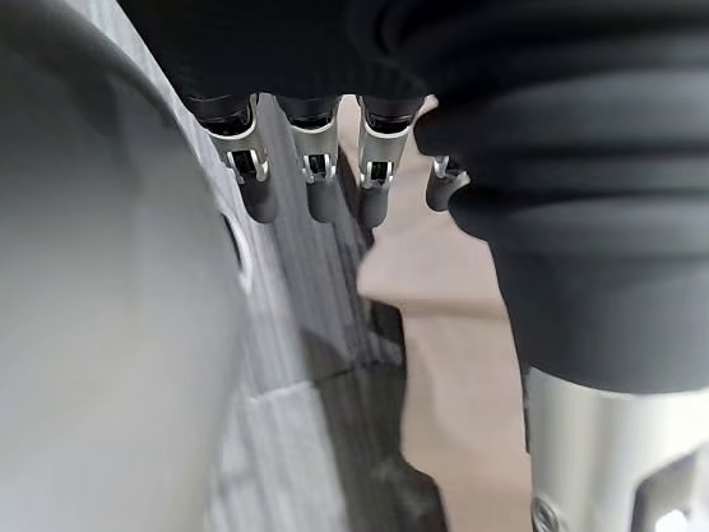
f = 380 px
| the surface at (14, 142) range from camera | 12.8 cm. |
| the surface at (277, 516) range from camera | 57.8 cm. |
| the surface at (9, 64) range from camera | 13.4 cm. |
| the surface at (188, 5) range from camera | 7.2 cm. |
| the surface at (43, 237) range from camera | 12.8 cm. |
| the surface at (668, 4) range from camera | 4.1 cm. |
